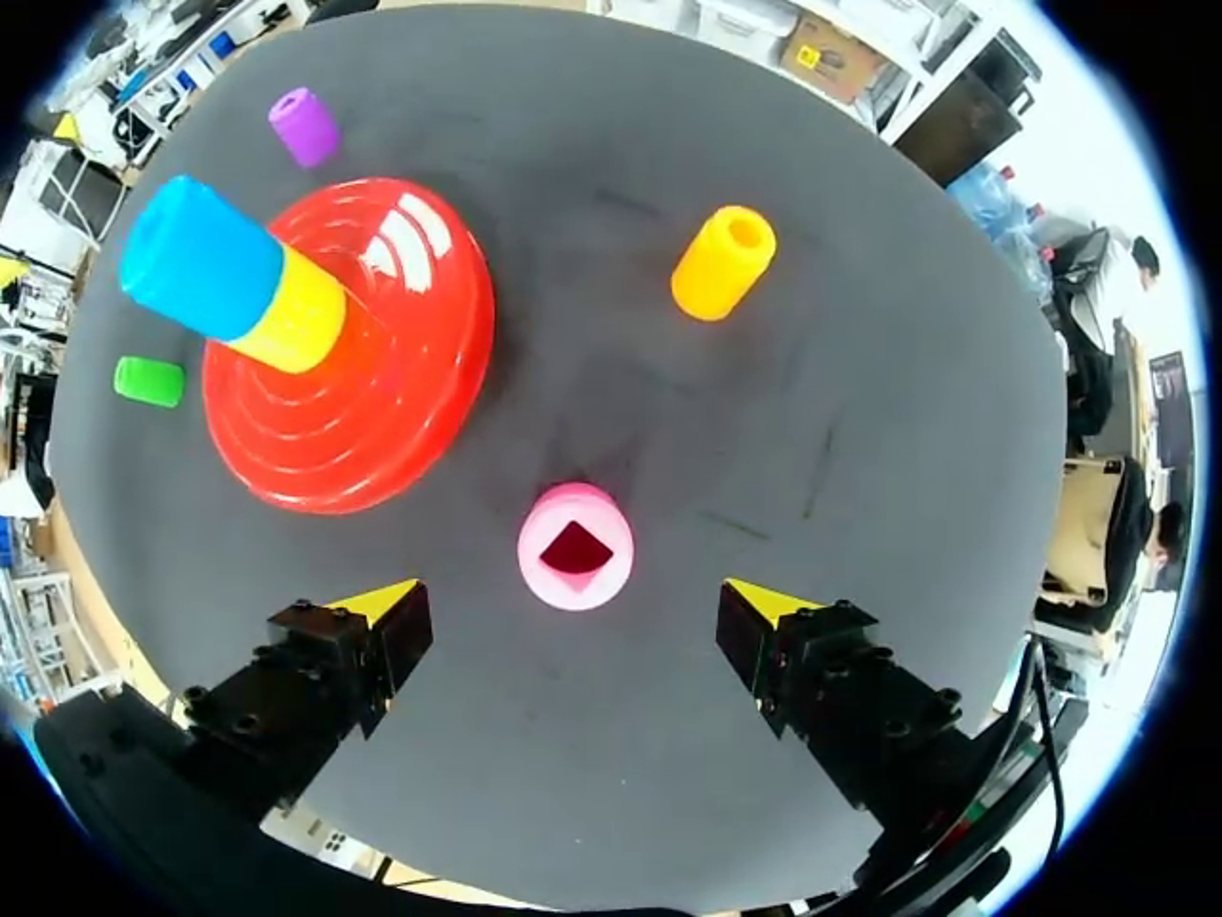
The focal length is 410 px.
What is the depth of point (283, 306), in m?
0.11
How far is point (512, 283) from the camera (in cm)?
17.3
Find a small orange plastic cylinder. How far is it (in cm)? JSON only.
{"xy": [732, 249], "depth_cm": 12.3}
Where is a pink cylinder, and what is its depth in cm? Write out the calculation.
Pixel: (575, 543)
Endpoints: (518, 547), (632, 547)
Size in pixels = 632 − 518 = 114 px
Real size ≈ 3.3 cm
Distance from the camera = focal length × real size / size in pixels = 410 × 3.3 / 114 = 11.9 cm
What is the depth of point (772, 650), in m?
0.07
